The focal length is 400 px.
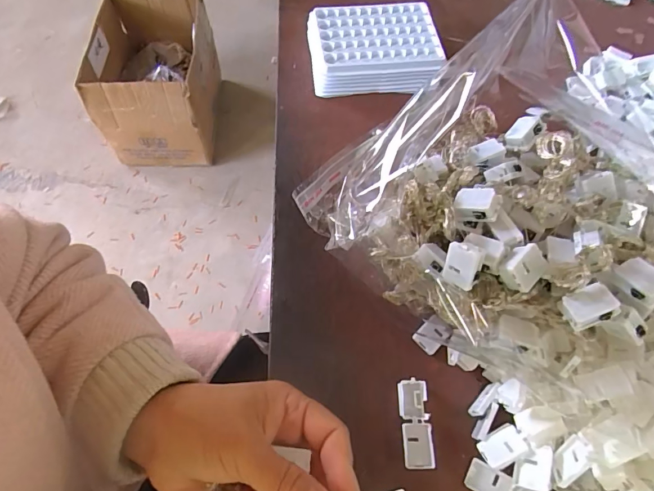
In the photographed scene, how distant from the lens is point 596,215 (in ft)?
0.878

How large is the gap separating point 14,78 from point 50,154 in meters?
0.400

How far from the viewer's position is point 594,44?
0.479 metres

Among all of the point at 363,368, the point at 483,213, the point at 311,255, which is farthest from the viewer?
the point at 311,255

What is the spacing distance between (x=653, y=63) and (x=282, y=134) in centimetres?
40.4

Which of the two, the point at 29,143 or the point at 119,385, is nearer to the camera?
the point at 119,385

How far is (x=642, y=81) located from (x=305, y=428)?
0.487 meters

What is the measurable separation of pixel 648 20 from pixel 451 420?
54.4 cm

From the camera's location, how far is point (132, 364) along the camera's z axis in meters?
0.251

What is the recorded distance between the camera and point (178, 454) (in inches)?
8.64

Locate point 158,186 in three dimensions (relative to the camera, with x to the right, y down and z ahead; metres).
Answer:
(-0.507, -0.178, 1.177)

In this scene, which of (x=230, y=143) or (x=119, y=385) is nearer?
(x=119, y=385)

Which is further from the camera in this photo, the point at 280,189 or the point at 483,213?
the point at 280,189

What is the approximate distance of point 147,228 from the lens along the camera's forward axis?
1.117 metres

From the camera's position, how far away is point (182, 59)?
1218mm

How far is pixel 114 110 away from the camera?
979 millimetres

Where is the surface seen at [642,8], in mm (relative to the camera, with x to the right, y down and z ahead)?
(390, -294, 505)

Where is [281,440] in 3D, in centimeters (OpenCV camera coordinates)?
(-2.7, 11.6, 24.2)

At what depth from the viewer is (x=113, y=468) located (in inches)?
9.41

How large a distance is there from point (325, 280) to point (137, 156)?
3.390ft

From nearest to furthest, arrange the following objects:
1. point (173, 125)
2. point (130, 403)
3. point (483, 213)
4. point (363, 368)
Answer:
point (130, 403)
point (483, 213)
point (363, 368)
point (173, 125)

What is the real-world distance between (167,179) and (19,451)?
3.591 ft

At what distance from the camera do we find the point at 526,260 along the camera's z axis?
0.247 m
